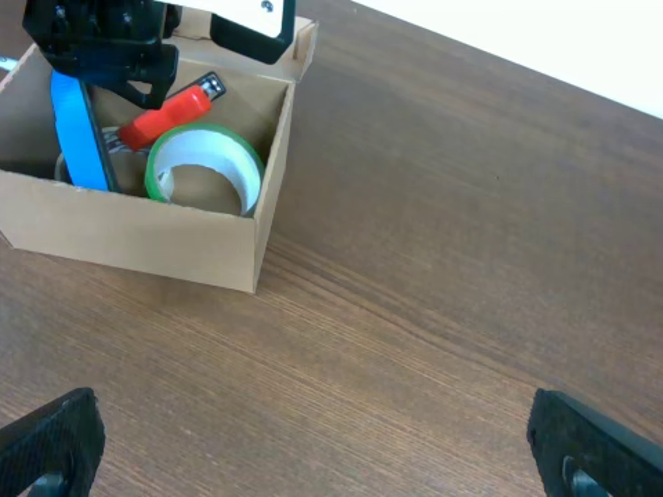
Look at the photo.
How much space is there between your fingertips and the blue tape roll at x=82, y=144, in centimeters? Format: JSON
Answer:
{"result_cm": 29.1}
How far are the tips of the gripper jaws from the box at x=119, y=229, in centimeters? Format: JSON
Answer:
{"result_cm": 24.7}
